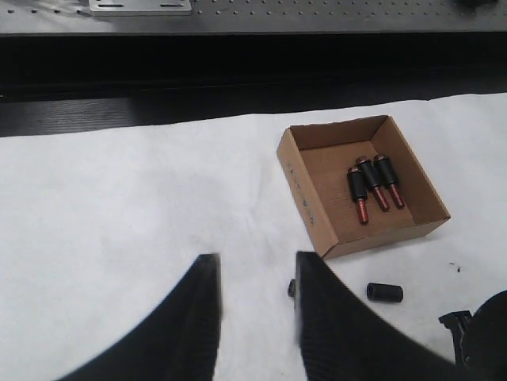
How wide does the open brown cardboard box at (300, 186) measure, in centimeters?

about 15.9 cm

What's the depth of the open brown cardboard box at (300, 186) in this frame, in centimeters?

about 45.0 cm

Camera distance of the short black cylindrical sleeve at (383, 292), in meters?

about 0.414 m

